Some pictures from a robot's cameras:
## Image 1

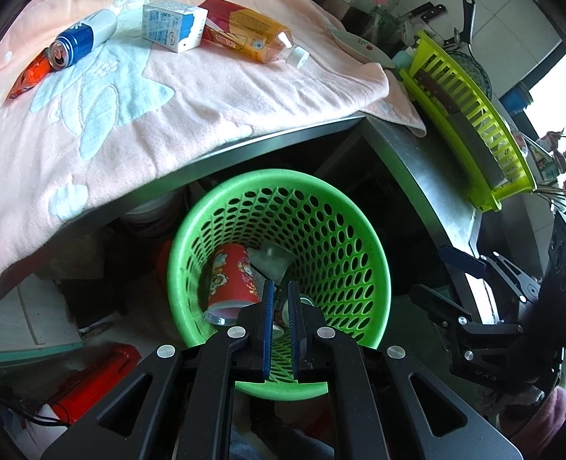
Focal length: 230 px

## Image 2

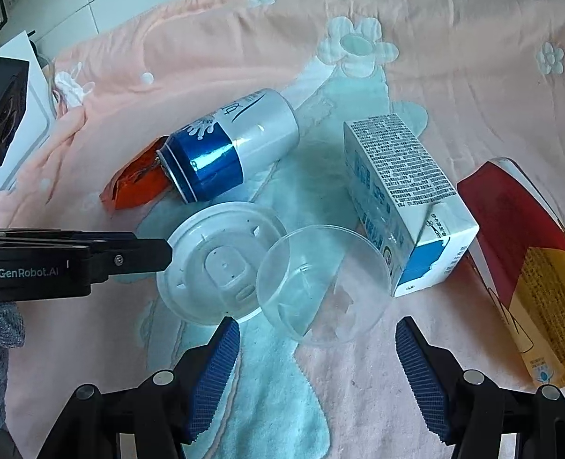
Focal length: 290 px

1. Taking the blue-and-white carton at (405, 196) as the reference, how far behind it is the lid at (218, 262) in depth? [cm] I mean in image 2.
6.7 cm
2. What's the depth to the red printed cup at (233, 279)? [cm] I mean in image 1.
30.6 cm
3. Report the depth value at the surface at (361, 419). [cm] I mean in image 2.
12.9 cm
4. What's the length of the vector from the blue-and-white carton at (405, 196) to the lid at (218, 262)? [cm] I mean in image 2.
13.4 cm
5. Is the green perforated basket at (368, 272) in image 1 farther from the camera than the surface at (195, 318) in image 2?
yep
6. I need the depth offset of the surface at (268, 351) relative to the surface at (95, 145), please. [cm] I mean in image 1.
-6.1 cm
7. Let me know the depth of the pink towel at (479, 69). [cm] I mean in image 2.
25.4 cm
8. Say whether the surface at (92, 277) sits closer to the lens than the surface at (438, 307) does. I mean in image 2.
yep
